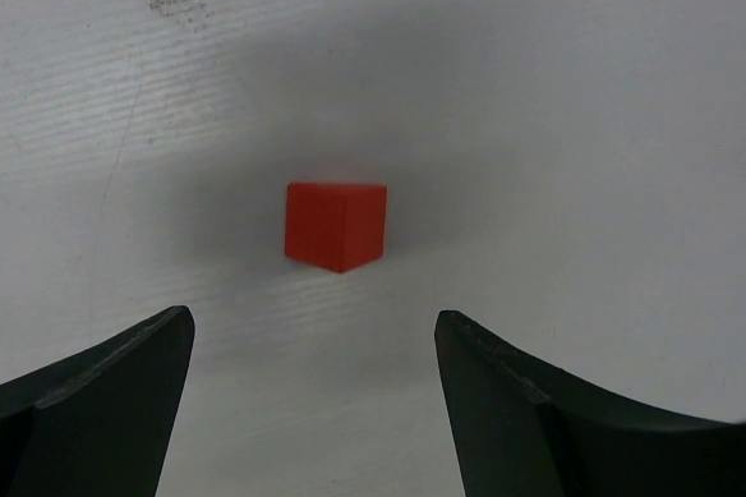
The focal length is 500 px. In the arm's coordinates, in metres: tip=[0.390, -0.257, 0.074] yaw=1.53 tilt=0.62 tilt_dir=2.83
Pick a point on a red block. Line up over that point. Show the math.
Red block: pixel (335, 221)
Going straight down, the gripper lands at: (295, 270)
Error right in the picture ≈ 0.012 m
Error up in the picture ≈ 0.023 m
Picture right, in the arm's axes = (cos(yaw), sin(yaw)) = (cos(1.53), sin(1.53)) = (0.041, 0.999)
Picture up, in the arm's axes = (-sin(yaw), cos(yaw)) = (-0.999, 0.041)
Move = error right × picture right + error up × picture up = 0.012 × (0.041, 0.999) + 0.023 × (-0.999, 0.041) = (-0.022, 0.013) m
New position = tip + move = (0.390, -0.257) + (-0.022, 0.013) = (0.368, -0.244) m
Distance to move = √((-0.022)² + 0.013²) = 0.026 m
Already lined up (within 0.02 m)? 0.026 ≥ 0.02, so no
